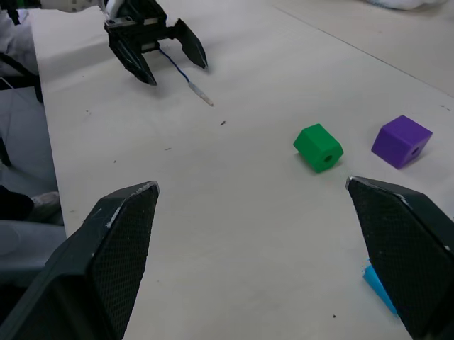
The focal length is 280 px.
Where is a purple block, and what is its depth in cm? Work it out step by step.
Location: (402, 138)
Endpoints: (387, 161), (413, 121)
Size in pixels = √((413 − 387)² + (161 − 121)²) = 48 px
True size ≈ 3.9 cm
Depth = focal length × true size ÷ size in pixels = 280 × 3.9 ÷ 48 = 22.8 cm
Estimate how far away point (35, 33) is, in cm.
48.7
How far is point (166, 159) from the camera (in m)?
0.257
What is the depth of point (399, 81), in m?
0.318
